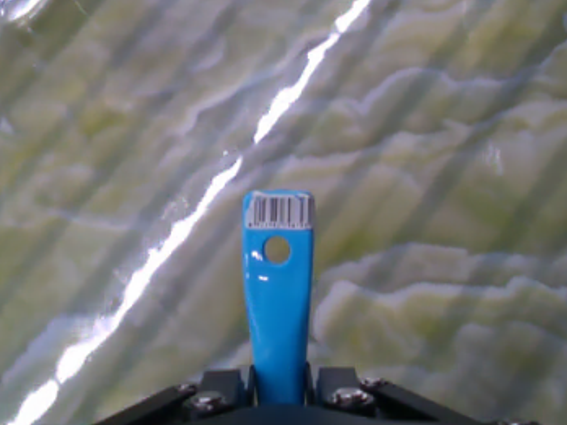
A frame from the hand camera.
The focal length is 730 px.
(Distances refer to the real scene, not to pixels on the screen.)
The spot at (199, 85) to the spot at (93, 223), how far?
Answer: 9.6 centimeters
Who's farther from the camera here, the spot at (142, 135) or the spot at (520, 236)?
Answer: the spot at (142, 135)
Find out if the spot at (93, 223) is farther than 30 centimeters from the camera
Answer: yes
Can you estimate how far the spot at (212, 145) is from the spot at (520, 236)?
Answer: 16.6 centimeters
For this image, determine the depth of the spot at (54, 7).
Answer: 45.0 centimeters
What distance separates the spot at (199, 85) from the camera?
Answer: 41.1 centimeters
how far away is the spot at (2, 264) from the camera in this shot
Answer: 40.6 centimeters
